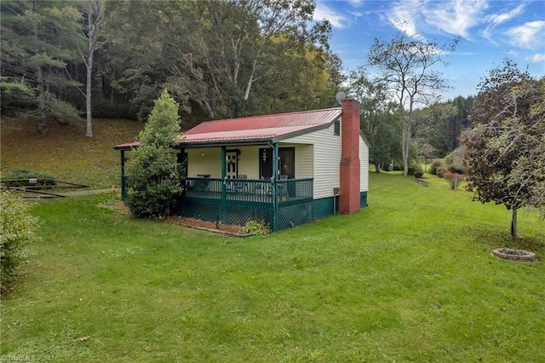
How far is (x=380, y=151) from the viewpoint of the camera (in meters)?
35.9

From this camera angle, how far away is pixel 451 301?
5.94 m

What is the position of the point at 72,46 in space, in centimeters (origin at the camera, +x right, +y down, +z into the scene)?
(-1642, -1110, 2672)

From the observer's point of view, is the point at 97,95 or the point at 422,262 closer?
the point at 422,262

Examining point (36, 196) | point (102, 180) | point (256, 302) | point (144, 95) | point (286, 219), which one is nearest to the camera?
point (256, 302)

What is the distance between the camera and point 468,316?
5371mm

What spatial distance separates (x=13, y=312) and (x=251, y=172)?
1036cm

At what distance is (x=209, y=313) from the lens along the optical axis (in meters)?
5.29

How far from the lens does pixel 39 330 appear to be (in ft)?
15.4

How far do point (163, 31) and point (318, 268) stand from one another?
916 inches

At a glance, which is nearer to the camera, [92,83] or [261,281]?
[261,281]

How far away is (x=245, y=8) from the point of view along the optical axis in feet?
84.5

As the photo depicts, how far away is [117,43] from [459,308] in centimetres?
2869

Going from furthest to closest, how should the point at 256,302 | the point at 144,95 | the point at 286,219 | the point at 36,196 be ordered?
the point at 144,95, the point at 36,196, the point at 286,219, the point at 256,302

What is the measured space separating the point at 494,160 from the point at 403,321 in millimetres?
6984

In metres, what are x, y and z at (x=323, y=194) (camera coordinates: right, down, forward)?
(2.14, 0.56, 13.72)

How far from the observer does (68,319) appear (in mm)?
4977

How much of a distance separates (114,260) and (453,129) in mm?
73234

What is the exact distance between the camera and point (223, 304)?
560cm

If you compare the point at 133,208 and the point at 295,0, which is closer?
the point at 133,208

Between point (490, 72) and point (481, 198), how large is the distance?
13.6 feet

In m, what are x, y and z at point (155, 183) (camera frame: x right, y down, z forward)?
(-4.55, 0.08, 12.62)

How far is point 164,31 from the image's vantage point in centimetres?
2425
